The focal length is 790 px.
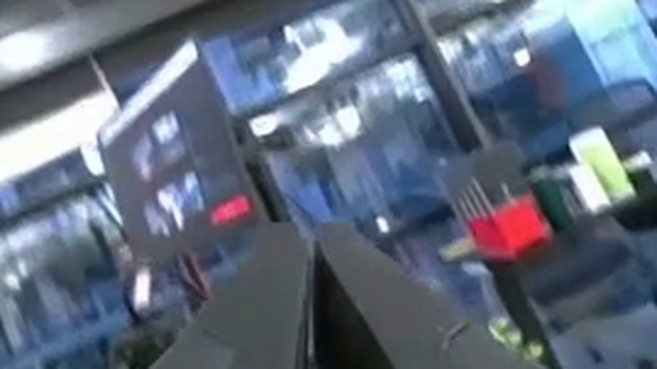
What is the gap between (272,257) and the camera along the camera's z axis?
0.093 metres

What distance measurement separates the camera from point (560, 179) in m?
2.797

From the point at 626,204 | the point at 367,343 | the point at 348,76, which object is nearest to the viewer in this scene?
the point at 367,343

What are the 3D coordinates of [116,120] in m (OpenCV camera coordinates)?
(-0.452, -0.134, 1.639)

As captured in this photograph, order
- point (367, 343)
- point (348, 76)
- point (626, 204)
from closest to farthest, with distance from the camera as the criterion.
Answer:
point (367, 343) → point (626, 204) → point (348, 76)

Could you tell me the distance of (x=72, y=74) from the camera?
9.832 feet

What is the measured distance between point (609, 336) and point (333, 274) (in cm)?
391.3

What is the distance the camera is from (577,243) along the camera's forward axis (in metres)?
2.802

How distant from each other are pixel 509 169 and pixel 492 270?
370 mm

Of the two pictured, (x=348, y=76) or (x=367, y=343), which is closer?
(x=367, y=343)

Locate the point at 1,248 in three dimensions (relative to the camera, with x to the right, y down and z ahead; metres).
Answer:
(-1.263, 0.248, 2.958)

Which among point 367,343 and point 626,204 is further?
point 626,204

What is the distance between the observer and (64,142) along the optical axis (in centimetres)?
299.4

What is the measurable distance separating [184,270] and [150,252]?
0.134 metres

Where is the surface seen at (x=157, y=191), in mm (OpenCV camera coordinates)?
(-338, 14, 1540)

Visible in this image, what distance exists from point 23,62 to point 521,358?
3.133m

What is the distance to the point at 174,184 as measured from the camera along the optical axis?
148.6cm

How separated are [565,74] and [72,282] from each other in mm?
2243

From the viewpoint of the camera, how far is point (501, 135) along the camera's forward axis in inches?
137.55

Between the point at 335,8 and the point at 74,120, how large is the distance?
1175 mm

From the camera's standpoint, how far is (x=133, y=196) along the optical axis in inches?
63.98

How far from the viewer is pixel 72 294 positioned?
302.4cm
